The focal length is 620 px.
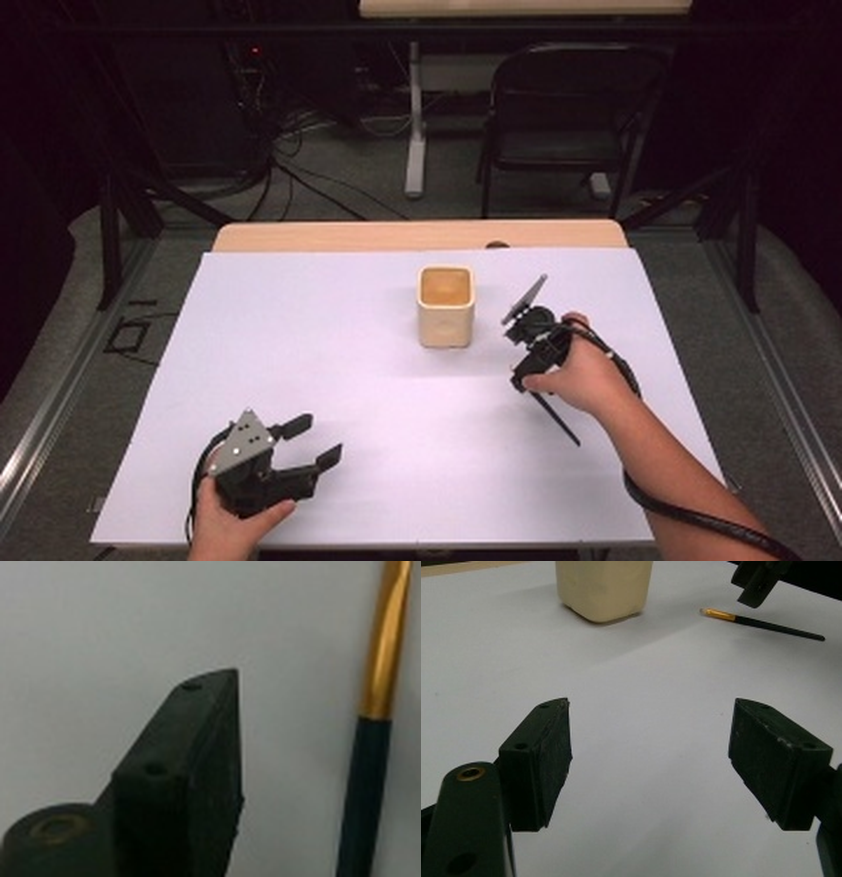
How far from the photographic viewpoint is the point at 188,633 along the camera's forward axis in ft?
0.45

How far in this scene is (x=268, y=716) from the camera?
0.14 metres

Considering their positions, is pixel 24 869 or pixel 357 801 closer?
pixel 24 869

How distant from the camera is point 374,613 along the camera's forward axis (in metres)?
0.13

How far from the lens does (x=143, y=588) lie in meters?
0.14

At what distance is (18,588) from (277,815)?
74 mm

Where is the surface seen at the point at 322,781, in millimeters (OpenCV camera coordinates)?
(25, 14, 136)

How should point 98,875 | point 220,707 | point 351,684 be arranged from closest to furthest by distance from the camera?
point 98,875 < point 220,707 < point 351,684

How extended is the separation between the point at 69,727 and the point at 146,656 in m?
0.02

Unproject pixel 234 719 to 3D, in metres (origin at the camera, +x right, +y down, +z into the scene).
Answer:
(0.004, 0.000, 0.096)

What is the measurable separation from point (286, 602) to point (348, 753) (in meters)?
0.04

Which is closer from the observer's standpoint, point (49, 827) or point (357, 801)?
point (49, 827)

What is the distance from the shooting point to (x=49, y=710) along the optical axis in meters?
0.14

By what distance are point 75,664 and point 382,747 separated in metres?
0.07

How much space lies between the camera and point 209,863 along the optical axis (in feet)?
0.26

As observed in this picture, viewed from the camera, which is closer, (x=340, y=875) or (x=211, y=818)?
(x=211, y=818)

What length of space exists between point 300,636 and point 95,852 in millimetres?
79

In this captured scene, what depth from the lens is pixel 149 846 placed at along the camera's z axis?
0.231 feet

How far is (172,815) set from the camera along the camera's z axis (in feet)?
0.23

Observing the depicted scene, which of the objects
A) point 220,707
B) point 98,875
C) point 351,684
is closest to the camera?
point 98,875

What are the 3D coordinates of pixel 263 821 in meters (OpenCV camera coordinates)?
(0.012, 0.023, 0.139)

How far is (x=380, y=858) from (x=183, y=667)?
2.38 inches

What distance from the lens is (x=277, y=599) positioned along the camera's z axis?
0.13 metres
